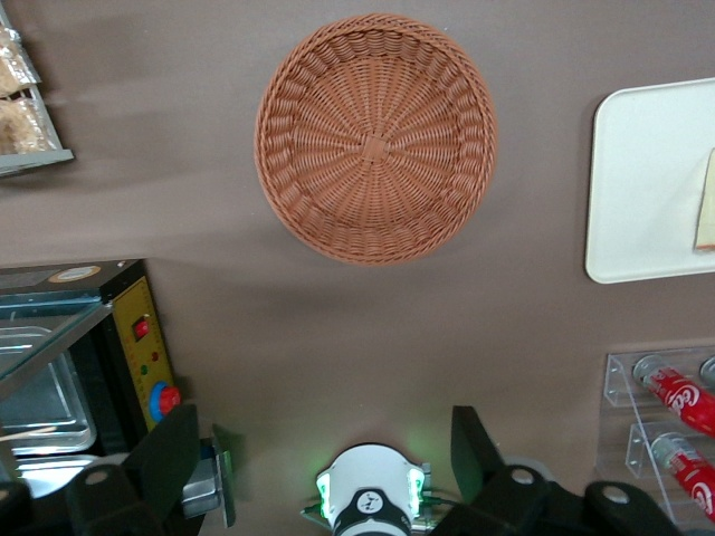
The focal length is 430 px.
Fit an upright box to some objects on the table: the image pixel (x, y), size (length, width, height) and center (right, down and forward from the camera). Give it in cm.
- round wicker basket: [375, 136], [28.4, 28.0, 5.7], [2.1, -15.1, 54.9] cm

